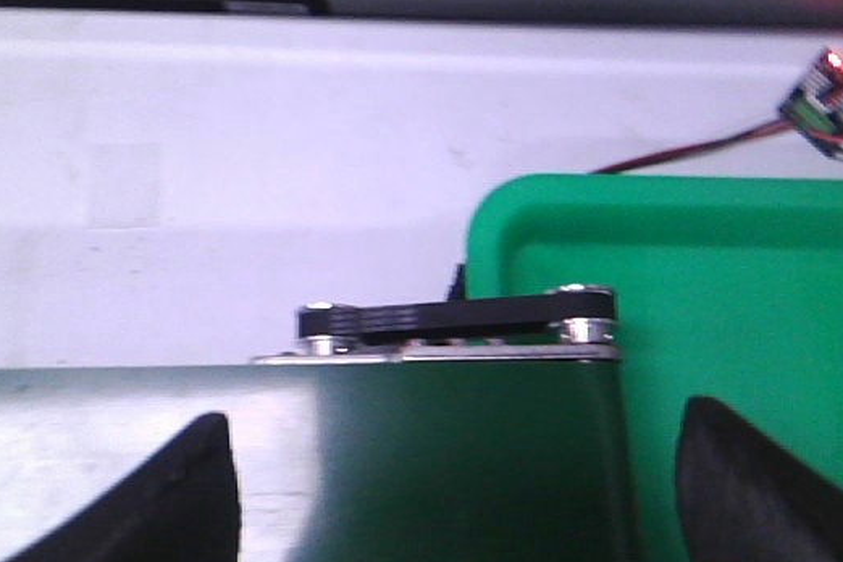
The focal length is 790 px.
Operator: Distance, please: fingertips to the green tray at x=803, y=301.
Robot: roughly 29.8 centimetres
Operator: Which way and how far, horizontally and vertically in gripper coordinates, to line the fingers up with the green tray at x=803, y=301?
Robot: right: 15.7 centimetres, then down: 8.1 centimetres
